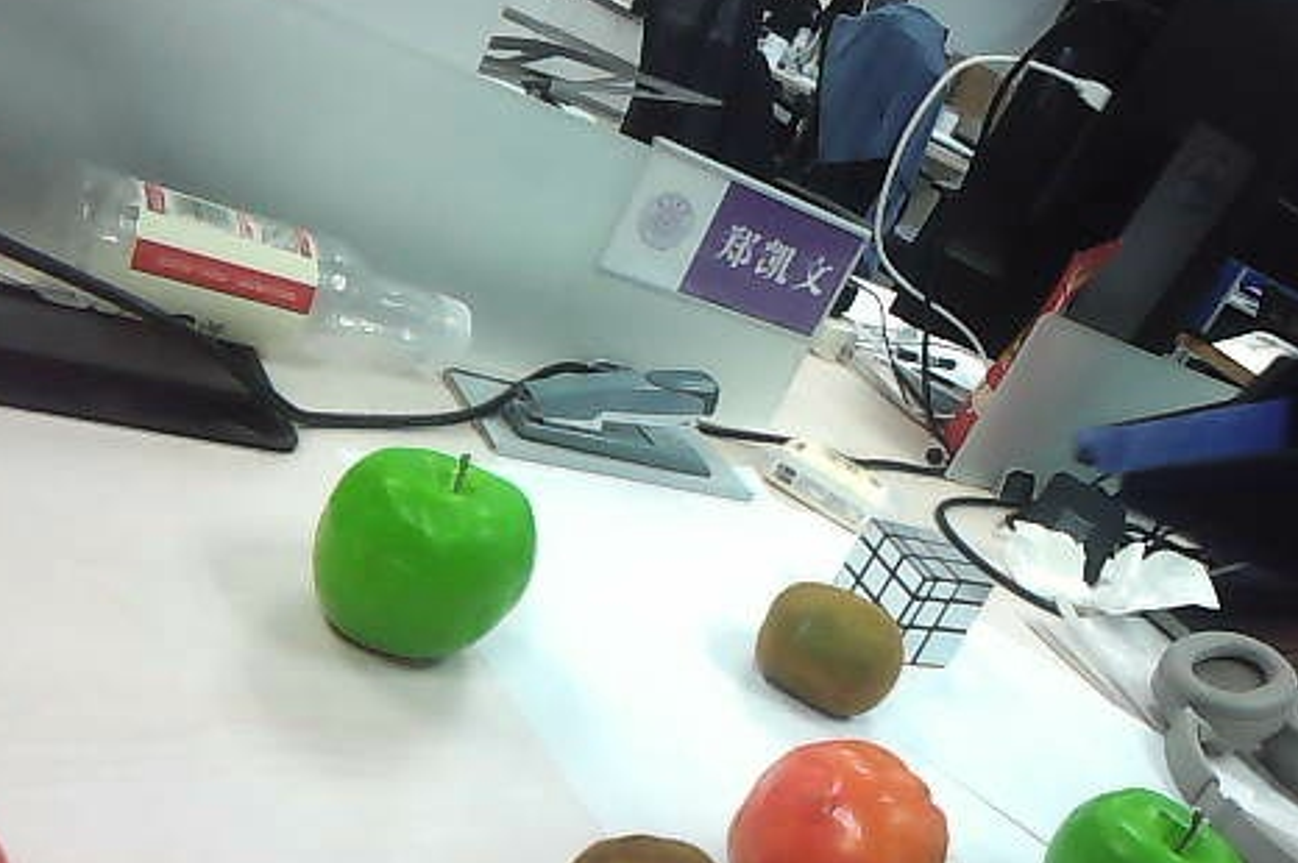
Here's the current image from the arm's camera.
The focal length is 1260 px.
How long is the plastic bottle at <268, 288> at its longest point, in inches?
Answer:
Roughly 7.8 in.
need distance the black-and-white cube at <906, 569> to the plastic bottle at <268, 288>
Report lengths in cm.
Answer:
Roughly 35.0 cm.
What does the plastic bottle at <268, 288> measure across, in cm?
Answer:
Roughly 6.0 cm.
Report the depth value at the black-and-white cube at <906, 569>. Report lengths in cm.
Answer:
Roughly 68.2 cm.
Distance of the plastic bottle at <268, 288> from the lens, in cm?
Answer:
Roughly 61.4 cm.
